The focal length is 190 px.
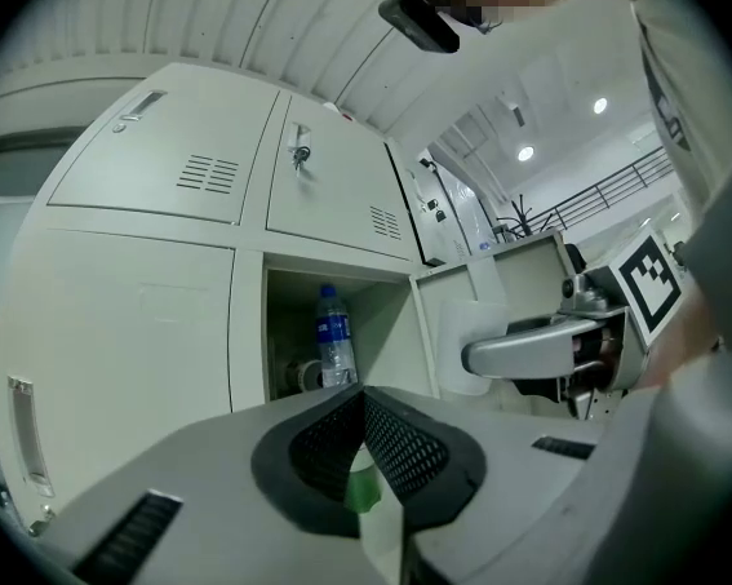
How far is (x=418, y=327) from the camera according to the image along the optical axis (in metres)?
0.345

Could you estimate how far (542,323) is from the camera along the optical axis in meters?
0.153

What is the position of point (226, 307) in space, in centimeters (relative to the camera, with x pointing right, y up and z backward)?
(-13.1, -1.5, -16.0)

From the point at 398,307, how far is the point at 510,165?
6418 millimetres

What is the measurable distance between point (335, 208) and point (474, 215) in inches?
30.07

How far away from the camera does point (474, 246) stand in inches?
24.35

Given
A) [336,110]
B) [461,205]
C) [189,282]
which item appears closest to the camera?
[189,282]

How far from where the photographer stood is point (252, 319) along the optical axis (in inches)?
6.76

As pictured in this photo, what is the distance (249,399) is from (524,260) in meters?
0.396

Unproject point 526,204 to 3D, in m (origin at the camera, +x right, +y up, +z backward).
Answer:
(4.423, 2.390, -4.194)

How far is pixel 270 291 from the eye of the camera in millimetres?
384

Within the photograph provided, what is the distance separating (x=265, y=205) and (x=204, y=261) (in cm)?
10.2

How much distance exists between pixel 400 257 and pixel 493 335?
0.231 metres

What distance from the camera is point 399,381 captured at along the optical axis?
372 millimetres

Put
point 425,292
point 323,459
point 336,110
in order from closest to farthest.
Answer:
1. point 323,459
2. point 425,292
3. point 336,110

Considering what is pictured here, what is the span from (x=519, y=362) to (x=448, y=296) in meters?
0.215

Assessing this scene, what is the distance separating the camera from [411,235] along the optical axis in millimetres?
392

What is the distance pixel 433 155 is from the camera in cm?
357.8

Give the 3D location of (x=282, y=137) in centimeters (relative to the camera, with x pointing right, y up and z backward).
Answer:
(-14.4, 26.5, -26.4)

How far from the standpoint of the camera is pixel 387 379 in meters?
0.399

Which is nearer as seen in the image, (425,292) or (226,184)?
(226,184)

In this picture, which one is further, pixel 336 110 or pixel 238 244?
pixel 336 110

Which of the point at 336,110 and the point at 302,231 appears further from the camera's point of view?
the point at 336,110
